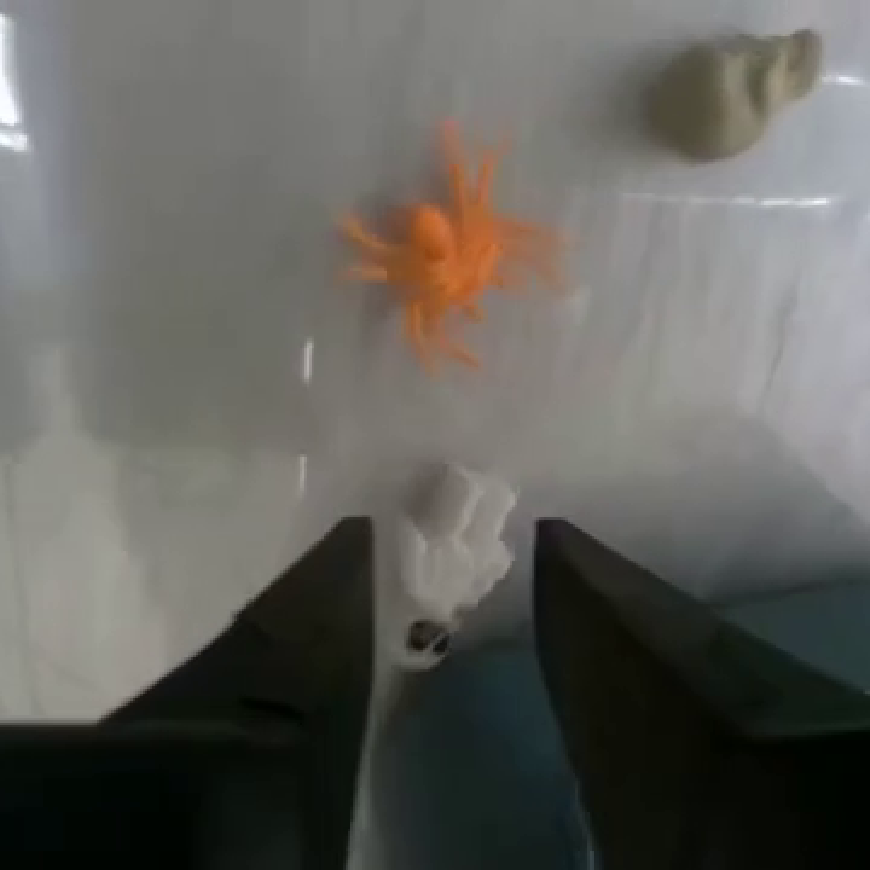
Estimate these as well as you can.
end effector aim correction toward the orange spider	0.4 centimeters left / 3.9 centimeters up
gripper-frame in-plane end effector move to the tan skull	3.6 centimeters right / 6.2 centimeters up
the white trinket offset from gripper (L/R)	0.1 centimeters left
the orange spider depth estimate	11.5 centimeters
